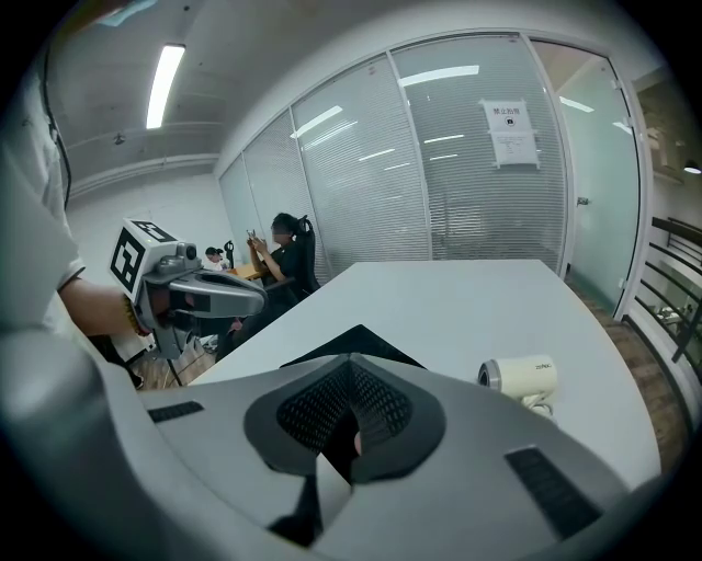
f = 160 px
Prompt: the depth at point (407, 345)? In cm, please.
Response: roughly 34.1 cm

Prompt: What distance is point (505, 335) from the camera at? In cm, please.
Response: roughly 27.3 cm

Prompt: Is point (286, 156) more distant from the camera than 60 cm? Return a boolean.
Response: true

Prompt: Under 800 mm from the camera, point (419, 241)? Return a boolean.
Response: false

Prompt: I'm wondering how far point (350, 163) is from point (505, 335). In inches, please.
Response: roughly 56.1 in

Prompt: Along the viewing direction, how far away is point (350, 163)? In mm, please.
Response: roughly 1178 mm

